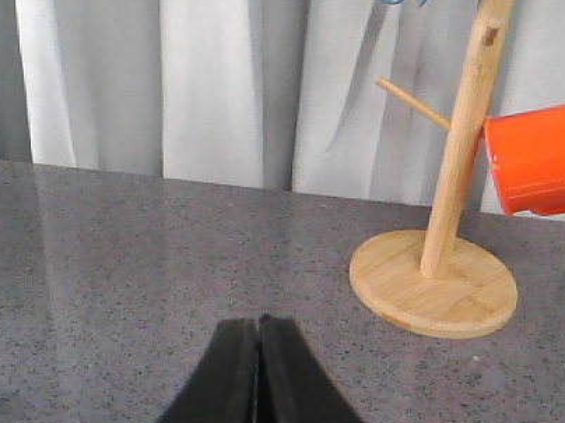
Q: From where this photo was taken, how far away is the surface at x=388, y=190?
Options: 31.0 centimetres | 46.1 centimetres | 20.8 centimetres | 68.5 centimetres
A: 68.5 centimetres
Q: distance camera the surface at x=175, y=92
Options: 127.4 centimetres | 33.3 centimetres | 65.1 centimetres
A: 65.1 centimetres
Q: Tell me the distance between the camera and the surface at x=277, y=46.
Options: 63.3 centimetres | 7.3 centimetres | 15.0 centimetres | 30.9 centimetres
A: 63.3 centimetres
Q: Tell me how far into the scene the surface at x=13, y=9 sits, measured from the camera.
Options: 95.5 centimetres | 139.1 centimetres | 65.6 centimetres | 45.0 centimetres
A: 65.6 centimetres
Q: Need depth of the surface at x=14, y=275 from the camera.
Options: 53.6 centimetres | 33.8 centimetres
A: 53.6 centimetres
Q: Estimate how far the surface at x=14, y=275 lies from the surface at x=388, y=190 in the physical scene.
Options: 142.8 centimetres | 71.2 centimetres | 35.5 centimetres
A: 35.5 centimetres
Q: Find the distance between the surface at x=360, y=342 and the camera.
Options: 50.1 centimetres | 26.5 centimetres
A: 50.1 centimetres
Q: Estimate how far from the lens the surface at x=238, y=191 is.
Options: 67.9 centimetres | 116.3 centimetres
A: 67.9 centimetres
